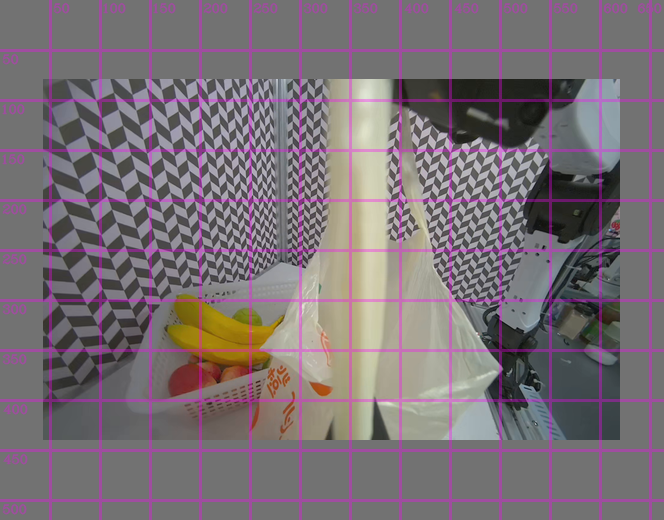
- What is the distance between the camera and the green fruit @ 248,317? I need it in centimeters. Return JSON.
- {"answer_cm": 42.9}
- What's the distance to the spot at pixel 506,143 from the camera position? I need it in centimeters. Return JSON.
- {"answer_cm": 8.2}
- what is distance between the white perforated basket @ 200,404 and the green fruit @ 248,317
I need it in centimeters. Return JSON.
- {"answer_cm": 17.4}
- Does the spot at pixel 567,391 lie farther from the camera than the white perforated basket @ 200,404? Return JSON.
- {"answer": true}
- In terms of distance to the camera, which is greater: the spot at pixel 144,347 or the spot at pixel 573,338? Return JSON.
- {"answer": "spot at pixel 573,338"}
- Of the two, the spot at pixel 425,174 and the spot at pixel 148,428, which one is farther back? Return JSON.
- {"answer": "spot at pixel 425,174"}
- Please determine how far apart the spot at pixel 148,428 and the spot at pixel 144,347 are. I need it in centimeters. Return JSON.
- {"answer_cm": 12.1}
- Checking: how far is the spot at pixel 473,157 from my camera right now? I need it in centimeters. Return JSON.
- {"answer_cm": 60.5}
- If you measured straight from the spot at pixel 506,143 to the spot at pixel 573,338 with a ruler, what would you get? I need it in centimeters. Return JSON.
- {"answer_cm": 92.3}
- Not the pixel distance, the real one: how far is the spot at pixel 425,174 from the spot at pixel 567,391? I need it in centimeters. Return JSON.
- {"answer_cm": 65.7}
